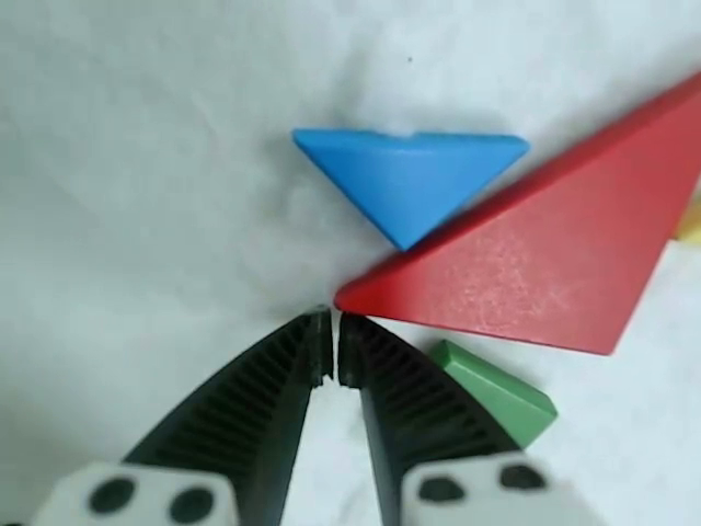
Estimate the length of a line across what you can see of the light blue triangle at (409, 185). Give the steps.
True size ~ 2.4 cm
Endpoints: (407, 248), (411, 135)
Size in the image = sqrt((411 - 407)**2 + (248 - 135)**2) = 113 px
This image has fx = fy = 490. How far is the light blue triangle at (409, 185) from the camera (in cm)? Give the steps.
Depth = focal length * true size / size in the image = 490 * 2.4 / 113 = 10.4 cm
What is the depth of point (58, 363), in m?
0.127
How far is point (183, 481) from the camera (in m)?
0.073
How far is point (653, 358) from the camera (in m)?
0.132
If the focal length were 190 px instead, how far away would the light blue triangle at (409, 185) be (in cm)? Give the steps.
Depth = focal length * true size / size in the image = 190 * 2.4 / 113 = 4.0 cm
